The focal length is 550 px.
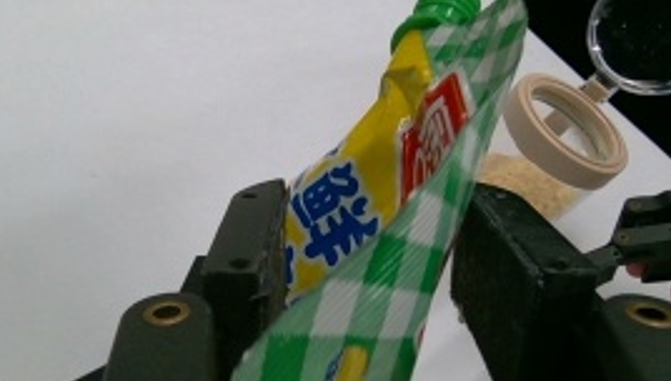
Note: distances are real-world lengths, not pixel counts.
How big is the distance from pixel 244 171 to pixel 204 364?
0.864 feet

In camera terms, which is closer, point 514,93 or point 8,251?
point 8,251

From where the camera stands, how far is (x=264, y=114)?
35.7cm

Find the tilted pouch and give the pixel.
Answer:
(376, 229)

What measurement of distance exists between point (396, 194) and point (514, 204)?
0.024m

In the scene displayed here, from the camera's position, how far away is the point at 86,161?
0.911 feet

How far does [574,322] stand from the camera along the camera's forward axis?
0.250 feet

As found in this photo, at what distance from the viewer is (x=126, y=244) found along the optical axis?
26.0cm

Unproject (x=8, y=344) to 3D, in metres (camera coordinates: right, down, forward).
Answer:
(-0.131, 0.062, 0.210)

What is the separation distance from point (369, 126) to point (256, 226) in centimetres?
4.0

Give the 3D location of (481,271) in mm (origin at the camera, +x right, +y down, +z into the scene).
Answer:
(25, 14, 93)

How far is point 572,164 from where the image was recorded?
305 mm

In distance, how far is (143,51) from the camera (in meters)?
0.345

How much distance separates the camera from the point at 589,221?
44.1 centimetres

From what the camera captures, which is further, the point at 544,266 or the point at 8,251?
the point at 8,251

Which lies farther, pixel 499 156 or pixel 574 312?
pixel 499 156

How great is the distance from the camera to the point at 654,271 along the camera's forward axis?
0.295 meters
